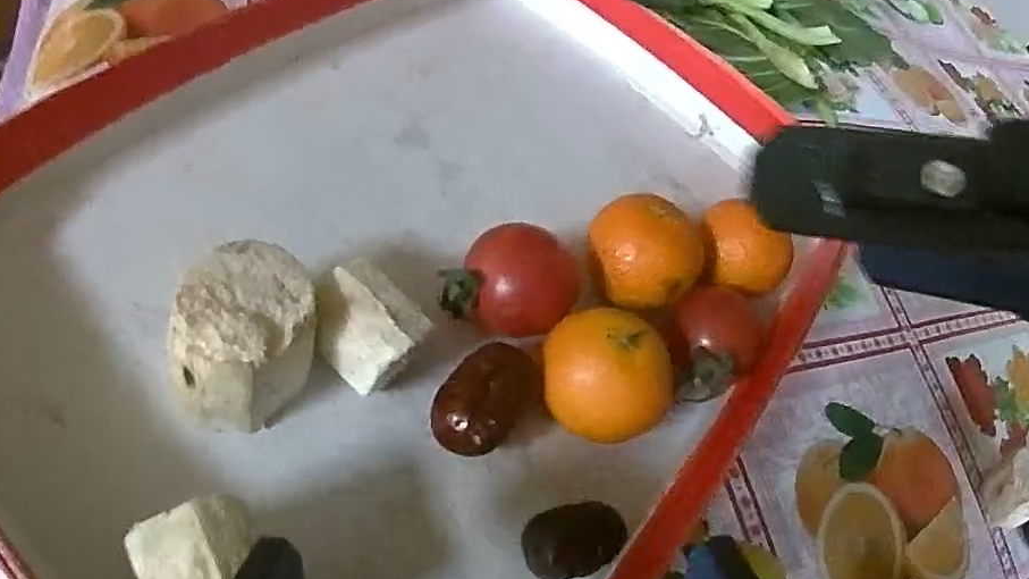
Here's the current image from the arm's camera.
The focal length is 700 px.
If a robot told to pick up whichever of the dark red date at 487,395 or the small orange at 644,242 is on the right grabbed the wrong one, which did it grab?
the dark red date
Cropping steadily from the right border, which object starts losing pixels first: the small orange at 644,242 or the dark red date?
the small orange
